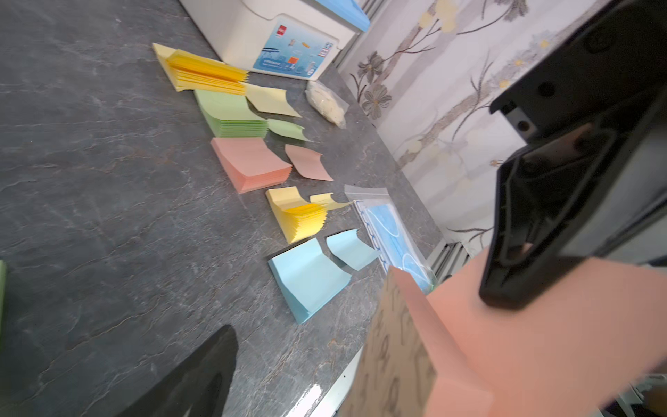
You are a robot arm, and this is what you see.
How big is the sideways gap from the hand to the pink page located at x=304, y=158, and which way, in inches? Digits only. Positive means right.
-2.4

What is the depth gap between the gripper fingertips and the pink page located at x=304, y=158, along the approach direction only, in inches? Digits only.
13.7

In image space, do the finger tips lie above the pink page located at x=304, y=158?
no

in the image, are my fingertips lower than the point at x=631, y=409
no

